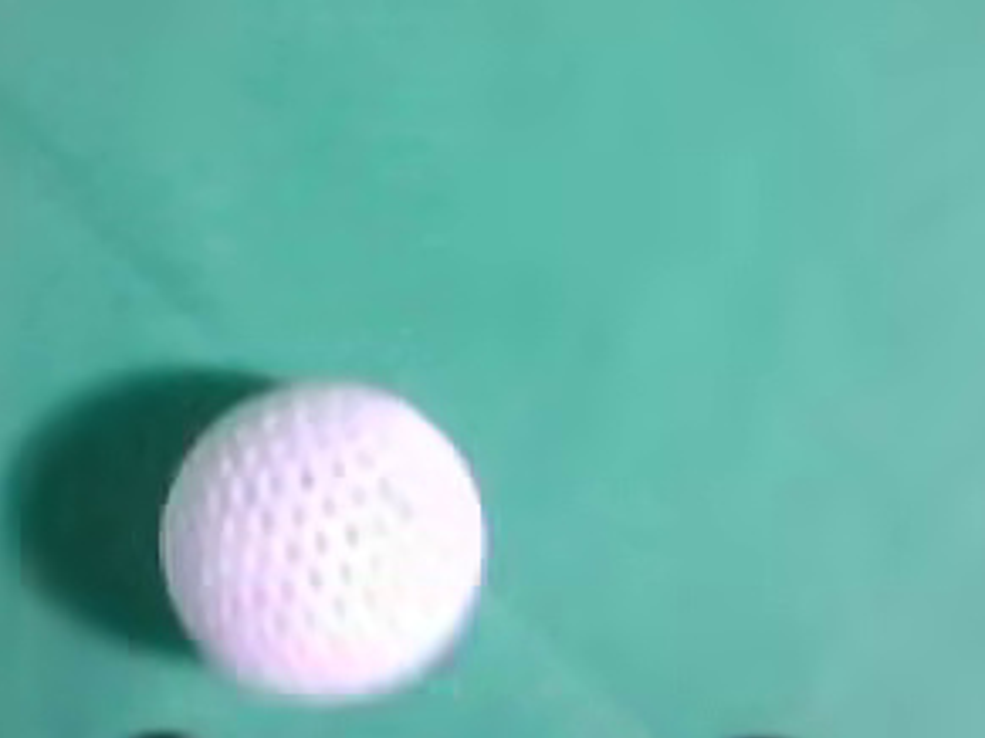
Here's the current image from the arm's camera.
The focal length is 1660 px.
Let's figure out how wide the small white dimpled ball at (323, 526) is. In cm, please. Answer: The small white dimpled ball at (323, 526) measures 3.9 centimeters across.
